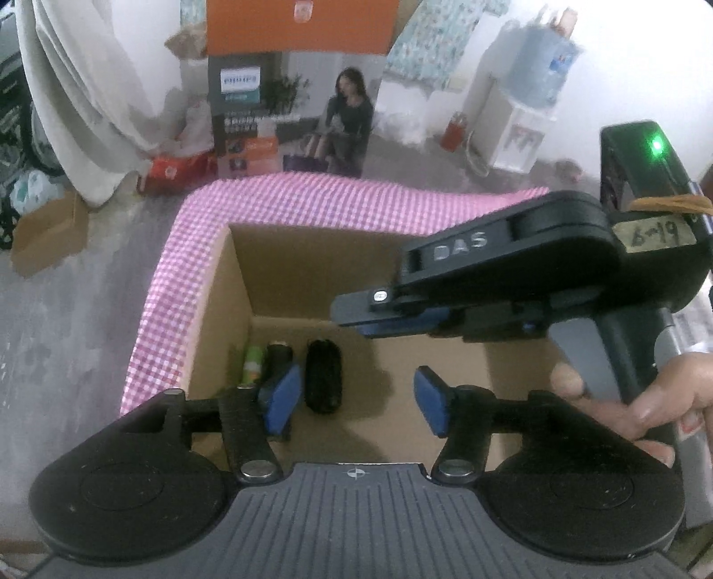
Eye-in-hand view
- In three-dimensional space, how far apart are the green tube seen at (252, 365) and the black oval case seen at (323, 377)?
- Roughly 57 mm.
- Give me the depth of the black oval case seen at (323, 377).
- Roughly 255 mm.
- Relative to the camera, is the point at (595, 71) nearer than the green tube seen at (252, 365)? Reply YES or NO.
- NO.
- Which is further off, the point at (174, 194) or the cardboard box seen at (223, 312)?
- The point at (174, 194).
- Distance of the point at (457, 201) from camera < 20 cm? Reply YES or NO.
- NO.
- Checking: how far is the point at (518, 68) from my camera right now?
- Roughly 1080 mm.
